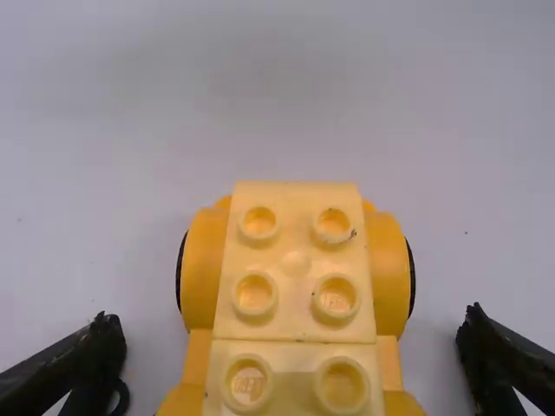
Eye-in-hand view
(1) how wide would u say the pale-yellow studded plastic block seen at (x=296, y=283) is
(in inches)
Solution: 1.2
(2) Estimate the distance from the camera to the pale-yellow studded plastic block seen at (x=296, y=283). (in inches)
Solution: 2.7
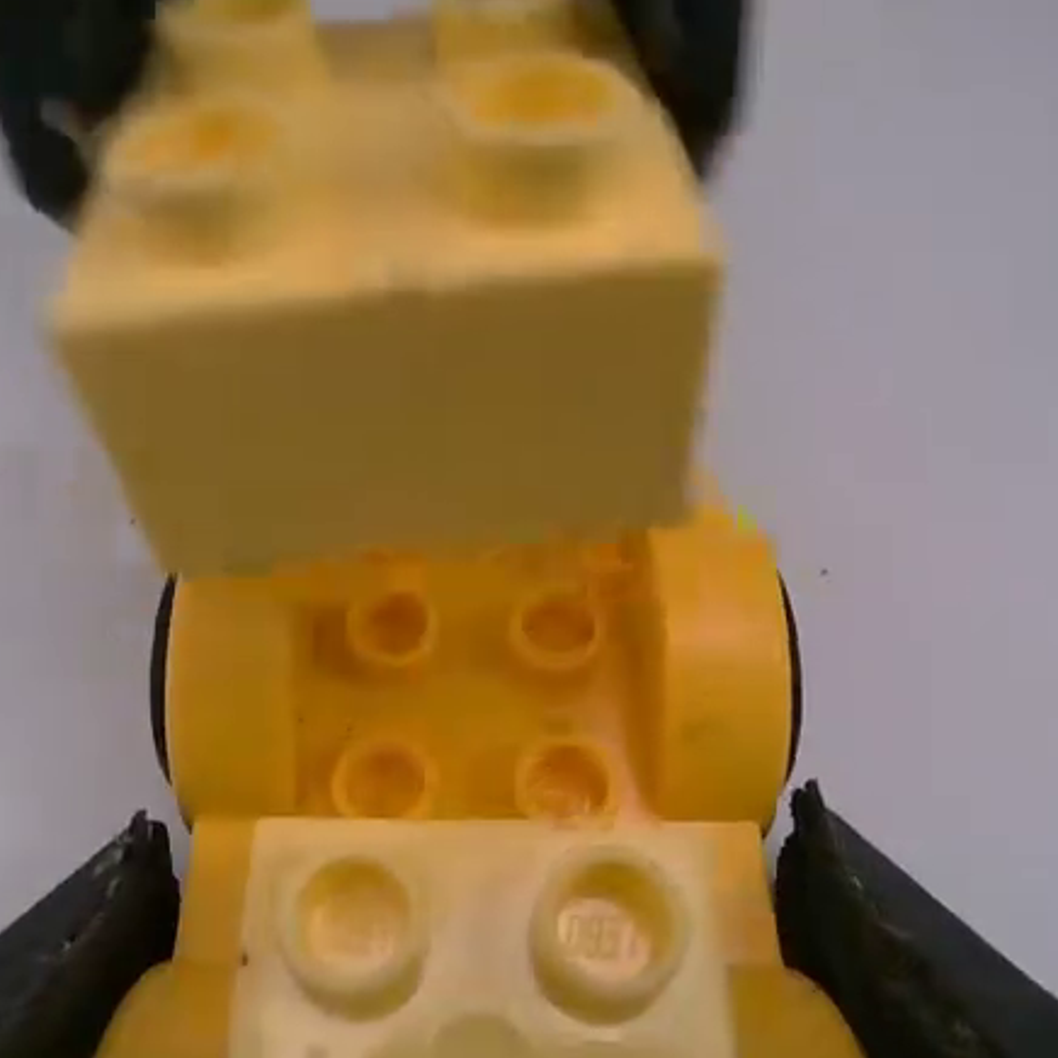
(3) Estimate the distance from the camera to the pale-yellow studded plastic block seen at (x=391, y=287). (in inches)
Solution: 1.8
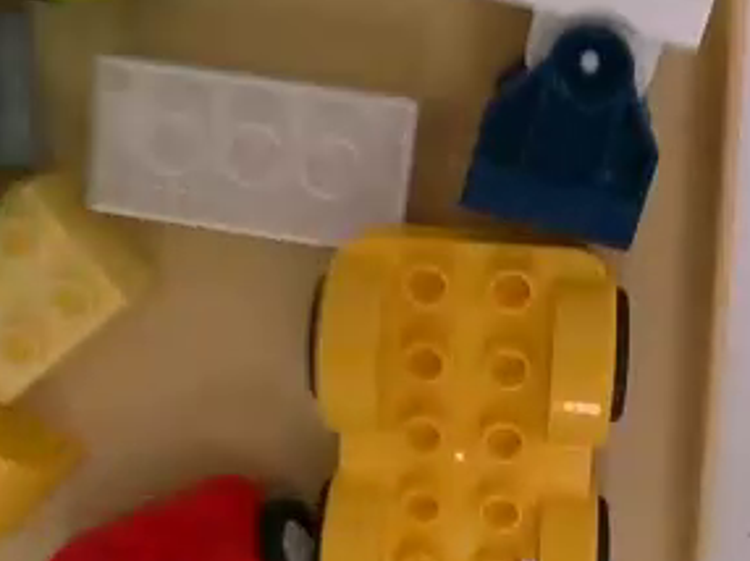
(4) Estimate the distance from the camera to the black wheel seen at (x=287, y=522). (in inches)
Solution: 9.0
